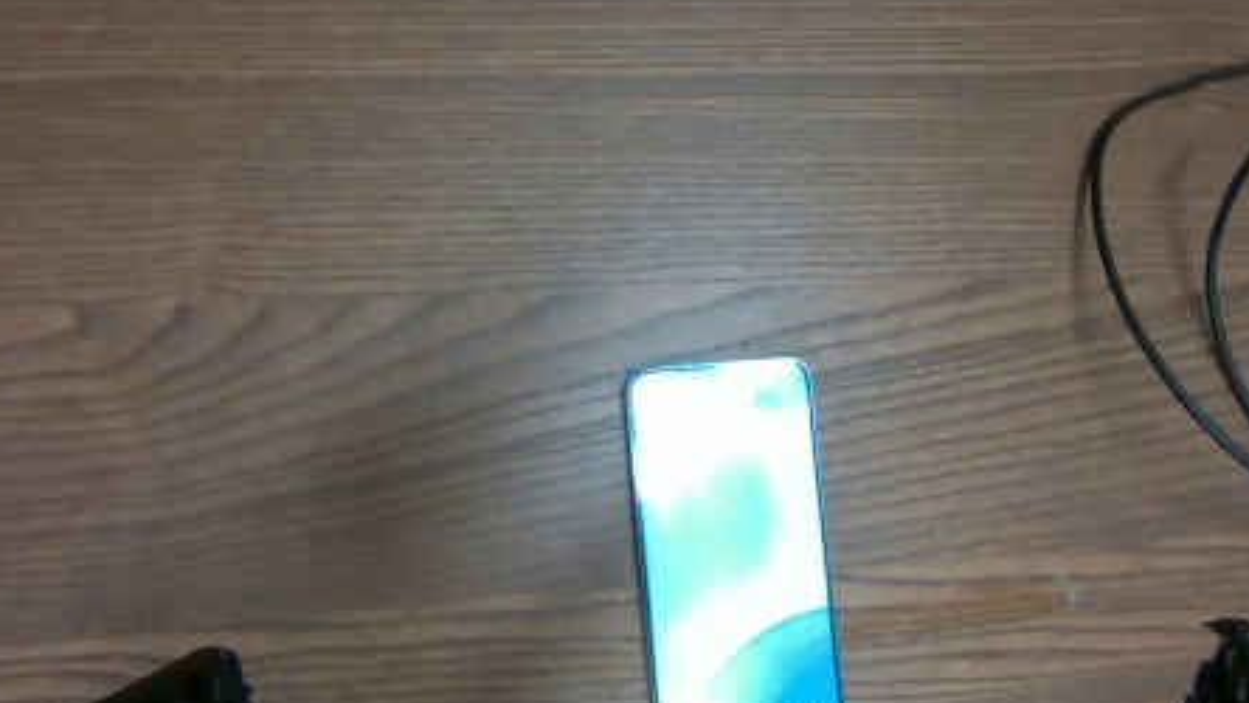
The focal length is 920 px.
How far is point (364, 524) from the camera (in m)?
0.35
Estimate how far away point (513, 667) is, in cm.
35.3
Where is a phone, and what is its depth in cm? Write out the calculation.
Location: (727, 482)
Opposite edges: (642, 573), (825, 556)
Span in pixels = sqrt((825 - 642)^2 + (573 - 556)^2) = 184 px
Actual span ≈ 7.3 cm
Depth = focal length * actual span / span in pixels = 920 * 7.3 / 184 = 36.5 cm
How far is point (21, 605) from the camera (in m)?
0.33
